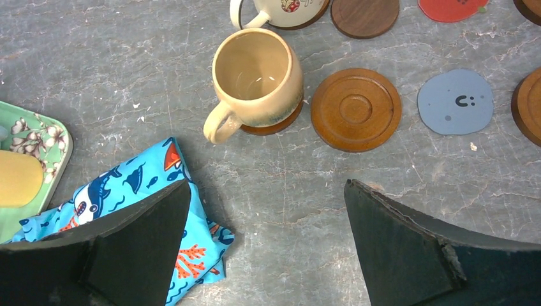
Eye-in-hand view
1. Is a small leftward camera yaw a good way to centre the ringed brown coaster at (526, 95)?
No
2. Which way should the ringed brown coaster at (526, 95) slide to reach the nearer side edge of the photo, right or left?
Right
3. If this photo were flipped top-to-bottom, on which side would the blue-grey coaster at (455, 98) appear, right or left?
Right
